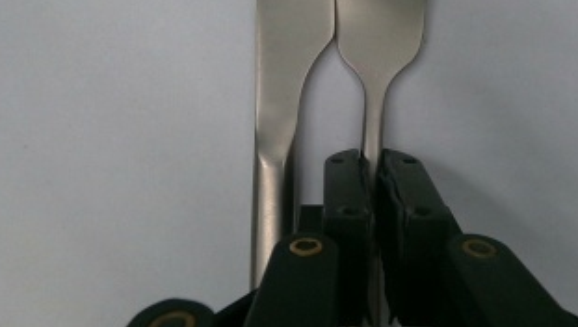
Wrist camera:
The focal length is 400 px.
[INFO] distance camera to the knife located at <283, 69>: 10.5 cm
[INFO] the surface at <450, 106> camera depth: 10.0 cm
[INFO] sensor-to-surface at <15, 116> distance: 12.0 cm
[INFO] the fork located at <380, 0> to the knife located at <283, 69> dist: 3.0 cm
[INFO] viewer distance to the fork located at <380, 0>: 10.0 cm
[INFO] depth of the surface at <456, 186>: 10.1 cm
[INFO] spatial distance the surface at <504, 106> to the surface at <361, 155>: 4.0 cm
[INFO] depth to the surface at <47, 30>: 11.7 cm
